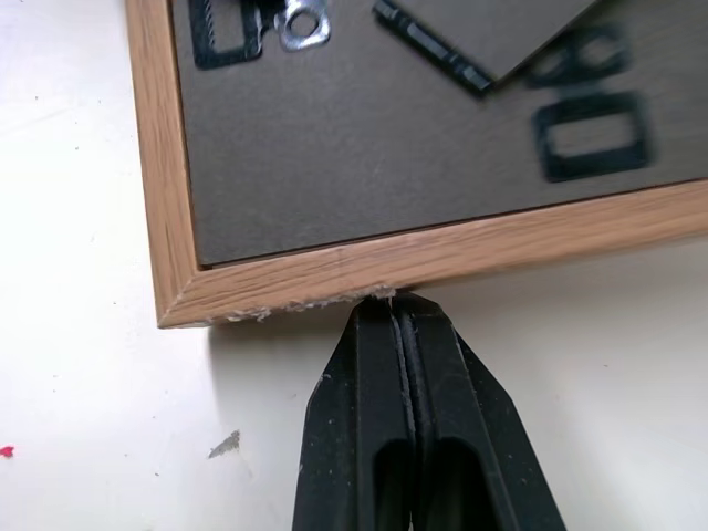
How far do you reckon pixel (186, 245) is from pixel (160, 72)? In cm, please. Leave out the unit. 4.0
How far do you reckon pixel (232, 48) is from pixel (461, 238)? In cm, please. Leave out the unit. 6.4
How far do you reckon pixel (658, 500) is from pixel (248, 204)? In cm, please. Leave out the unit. 10.5
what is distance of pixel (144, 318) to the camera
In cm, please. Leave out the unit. 10.5
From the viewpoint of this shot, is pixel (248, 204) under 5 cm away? No.
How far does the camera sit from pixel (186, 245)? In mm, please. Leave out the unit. 85
